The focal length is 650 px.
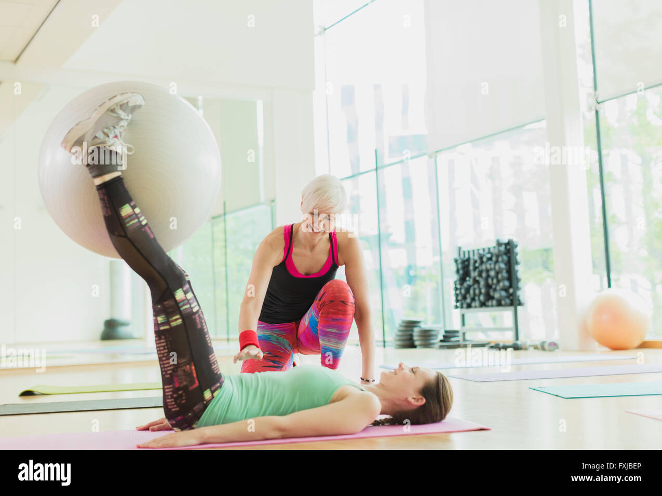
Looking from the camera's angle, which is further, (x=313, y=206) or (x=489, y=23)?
(x=489, y=23)

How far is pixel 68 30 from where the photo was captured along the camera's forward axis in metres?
5.33

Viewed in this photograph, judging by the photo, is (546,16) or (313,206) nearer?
(313,206)

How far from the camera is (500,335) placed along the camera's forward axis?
24.1 ft

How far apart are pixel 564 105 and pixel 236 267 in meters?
3.46

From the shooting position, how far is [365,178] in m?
8.94

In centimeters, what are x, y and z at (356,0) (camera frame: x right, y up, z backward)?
(36, 346, -909)

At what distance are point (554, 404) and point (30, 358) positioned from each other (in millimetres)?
4910

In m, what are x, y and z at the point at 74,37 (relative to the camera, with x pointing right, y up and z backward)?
(-2.16, 1.78, -5.47)

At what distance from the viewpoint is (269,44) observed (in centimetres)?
678

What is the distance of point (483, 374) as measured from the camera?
3.68 m

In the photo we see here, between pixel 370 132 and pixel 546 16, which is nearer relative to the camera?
pixel 546 16

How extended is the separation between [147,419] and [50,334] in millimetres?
4023

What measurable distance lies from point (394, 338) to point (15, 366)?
4018 mm

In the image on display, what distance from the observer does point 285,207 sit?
677cm

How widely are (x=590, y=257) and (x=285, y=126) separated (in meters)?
3.30

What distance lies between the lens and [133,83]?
1911 millimetres

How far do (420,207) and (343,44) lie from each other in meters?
3.02

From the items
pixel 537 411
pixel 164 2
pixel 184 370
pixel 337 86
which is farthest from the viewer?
pixel 337 86

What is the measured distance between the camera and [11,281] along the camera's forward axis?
5.81 metres

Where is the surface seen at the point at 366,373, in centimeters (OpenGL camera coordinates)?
(13, -47, -241)

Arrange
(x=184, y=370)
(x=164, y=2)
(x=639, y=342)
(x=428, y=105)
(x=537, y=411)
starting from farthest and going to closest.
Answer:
1. (x=428, y=105)
2. (x=164, y=2)
3. (x=639, y=342)
4. (x=537, y=411)
5. (x=184, y=370)

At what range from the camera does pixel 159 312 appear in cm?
169
